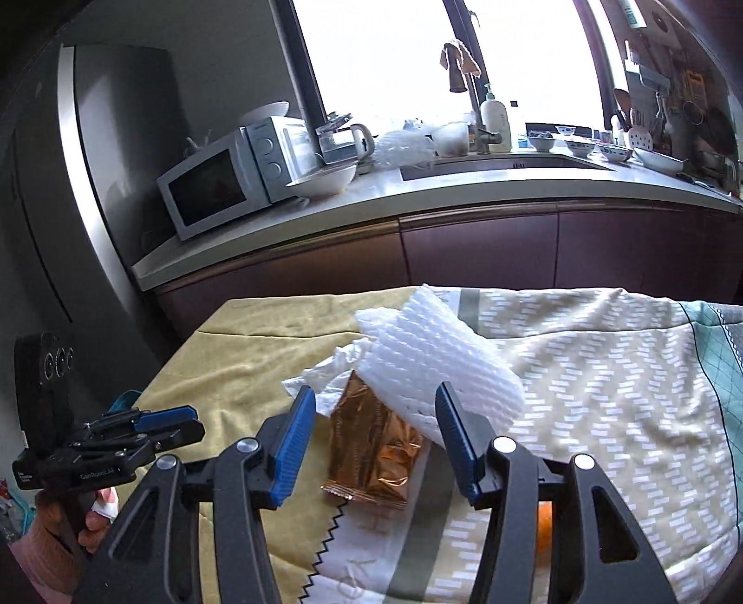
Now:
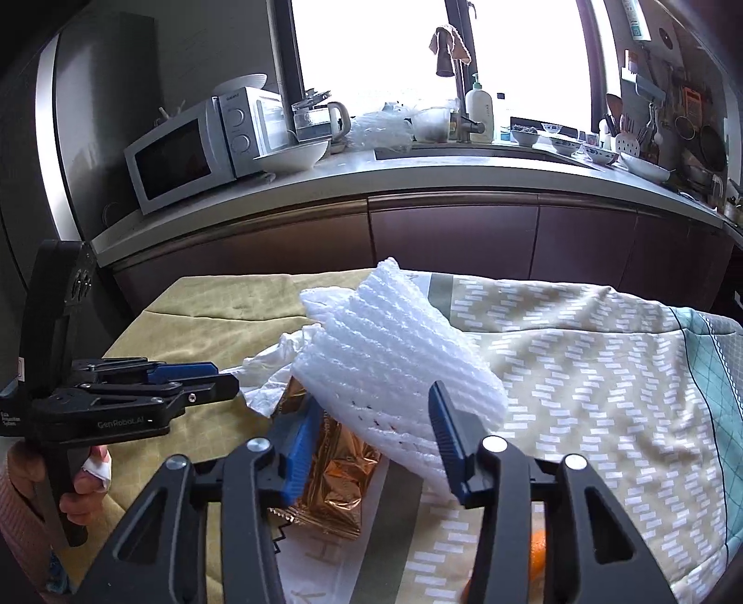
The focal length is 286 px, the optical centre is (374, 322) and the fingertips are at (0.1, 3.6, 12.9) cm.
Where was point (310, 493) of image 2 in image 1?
[366, 474]
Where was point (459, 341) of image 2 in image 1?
[482, 346]
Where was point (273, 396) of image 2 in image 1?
[331, 399]
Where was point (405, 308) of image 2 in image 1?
[438, 322]
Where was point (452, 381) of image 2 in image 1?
[477, 378]
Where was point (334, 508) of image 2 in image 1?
[386, 485]
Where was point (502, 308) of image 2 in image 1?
[522, 316]
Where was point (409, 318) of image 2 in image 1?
[442, 330]
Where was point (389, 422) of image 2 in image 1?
[429, 409]
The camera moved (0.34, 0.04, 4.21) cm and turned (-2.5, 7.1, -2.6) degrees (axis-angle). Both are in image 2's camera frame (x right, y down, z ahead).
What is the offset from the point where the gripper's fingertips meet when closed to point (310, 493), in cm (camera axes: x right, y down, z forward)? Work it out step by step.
Match in image 1: (366, 474)
Lens distortion: too large to triangulate
Depth by eye ≈ 13.5 cm
Right of the camera ≈ -3.5 cm
Down from the camera ≈ 9.5 cm
From the fingertips = (right, down, depth) - fingertips = (-3.5, 9.5, 13.5) - (0.1, 3.6, 12.9) = (-3.6, 5.9, 0.6) cm
Between the fingers? no
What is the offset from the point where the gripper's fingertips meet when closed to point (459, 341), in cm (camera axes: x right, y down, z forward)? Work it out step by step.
Match in image 1: (482, 346)
Lens distortion: too large to triangulate
Depth by eye ≈ 13.6 cm
Right of the camera ≈ 4.2 cm
Down from the camera ≈ 1.0 cm
From the fingertips = (right, down, depth) - fingertips = (4.2, 1.0, 13.6) - (0.1, 3.6, 12.9) = (4.1, -2.6, 0.7) cm
Between the fingers? no
